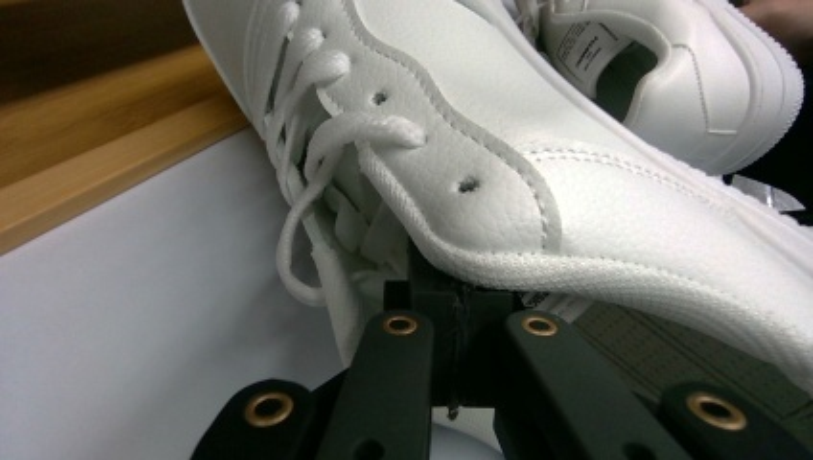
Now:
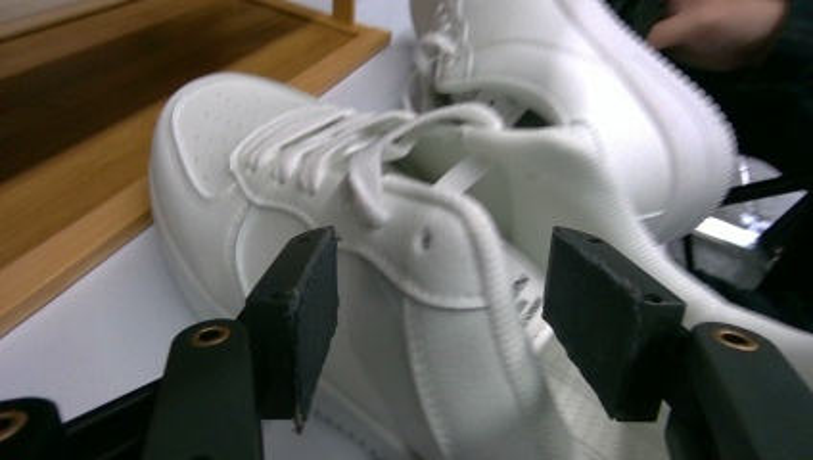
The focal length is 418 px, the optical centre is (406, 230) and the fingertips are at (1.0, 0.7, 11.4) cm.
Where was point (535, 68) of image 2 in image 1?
[647, 5]
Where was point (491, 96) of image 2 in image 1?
[594, 34]
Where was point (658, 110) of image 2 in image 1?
[745, 48]
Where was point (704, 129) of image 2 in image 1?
[783, 67]
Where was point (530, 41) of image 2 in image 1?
out of view
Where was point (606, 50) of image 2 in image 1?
[700, 1]
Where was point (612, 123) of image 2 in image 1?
[707, 50]
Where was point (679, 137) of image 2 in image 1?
[760, 68]
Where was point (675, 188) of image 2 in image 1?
[750, 112]
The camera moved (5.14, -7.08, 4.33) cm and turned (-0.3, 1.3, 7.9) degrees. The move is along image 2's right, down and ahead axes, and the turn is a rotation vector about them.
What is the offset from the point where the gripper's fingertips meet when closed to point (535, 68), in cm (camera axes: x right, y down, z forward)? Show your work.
Same point in image 1: (647, 5)
Lens distortion: small
Without the rotation = (647, 5) rotated by (0.3, -1.3, -7.9) degrees = (602, -25)
Disparity in y = -25 - 68 = -93 px
Pixels from centre = -25 - 230 = -255 px
Depth = (focal length × move down - pixels from centre × move ahead) / disparity = (418 × (-7.08) - (-255) × 4.33) / (-93) = (-2959.44 - (-1104.15)) / (-93) = -1855.29 / (-93) = 19.9 cm
Right of the camera = (x - centre x) × depth / focal length = (535 - 406) × 19.9 / 418 = 6.1 cm
Down from the camera = (y - centre y) × depth / focal length = (68 - 230) × 19.9 / 418 = -7.7 cm
From the fingertips = (right, down, depth) - fingertips = (6.1, -7.7, 19.9) - (1.0, 0.7, 11.4) = (5.1, -8.4, 8.5) cm
Is that point where the fingertips would close? no
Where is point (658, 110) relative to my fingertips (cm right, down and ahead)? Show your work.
Same point in image 1: (745, 48)
Lens distortion: small
Without the rotation = (745, 48) rotated by (0.3, -1.3, -7.9) degrees = (703, 5)
Disparity in y = 5 - 110 = -105 px
Pixels from centre = 5 - 230 = -225 px
Depth = (focal length × move down - pixels from centre × move ahead) / disparity = (418 × (-7.08) - (-225) × 4.33) / (-105) = (-2959.44 - (-974.25)) / (-105) = -1985.19 / (-105) = 18.9 cm
Right of the camera ≈ 11.5 cm
Down from the camera ≈ -5.5 cm
From the fingertips = (right, down, depth) - fingertips = (11.5, -5.5, 18.9) - (1.0, 0.7, 11.4) = (10.5, -6.2, 7.5) cm
Is that point where the fingertips would close? no
